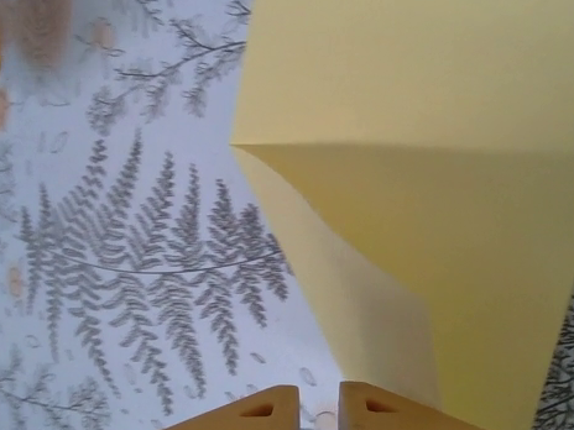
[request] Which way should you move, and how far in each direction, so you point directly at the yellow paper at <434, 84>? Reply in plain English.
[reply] Roughly 27 millimetres right and 53 millimetres up.
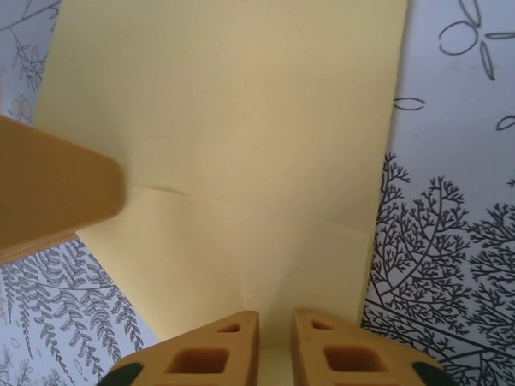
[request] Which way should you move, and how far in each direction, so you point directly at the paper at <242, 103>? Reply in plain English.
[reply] Roughly 10 millimetres left and 56 millimetres up.
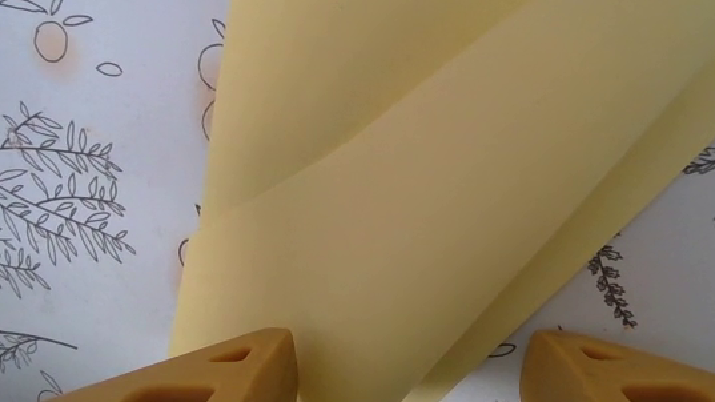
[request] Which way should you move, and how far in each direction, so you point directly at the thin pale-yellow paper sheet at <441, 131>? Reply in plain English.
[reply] Roughly 4 millimetres right and 41 millimetres up.
